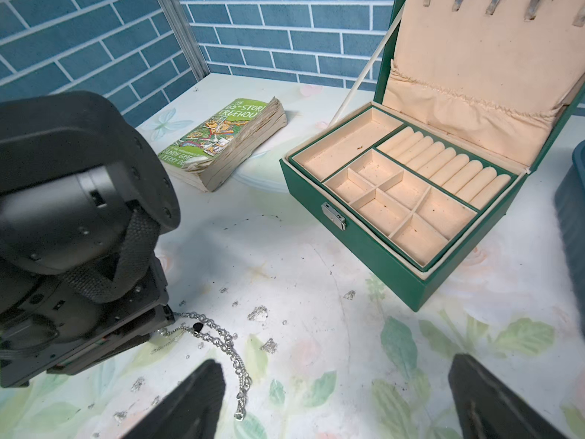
If the gripper closed right now aiming at the lid, on which side of the lid, from the camera's view, would the gripper close, left or right?
A) left
B) right

A

Compared with the spot now at the image centre, does the lid slip out of the picture later or earlier when the camera turns right?
A) later
B) earlier

A

